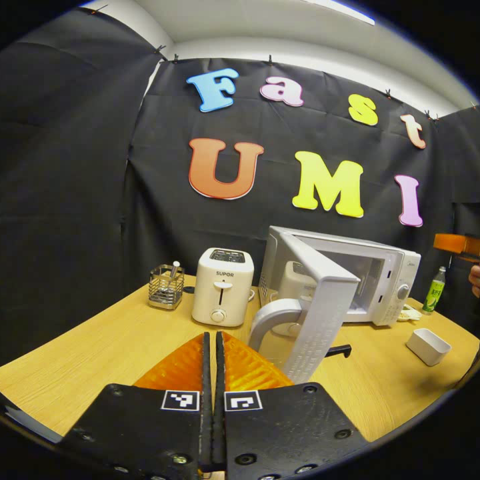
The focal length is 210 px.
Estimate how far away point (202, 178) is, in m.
0.832
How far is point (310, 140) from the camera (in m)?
0.788
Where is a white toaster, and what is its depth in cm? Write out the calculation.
Position in the image: (224, 271)
Edge pixels: (196, 283), (250, 291)
Span in the image = √((250 − 196)² + (291 − 283)²) = 55 px
Actual span ≈ 11.6 cm
Distance = focal length × actual span ÷ span in the image = 210 × 11.6 ÷ 55 = 44.3 cm
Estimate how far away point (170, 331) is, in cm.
38.8
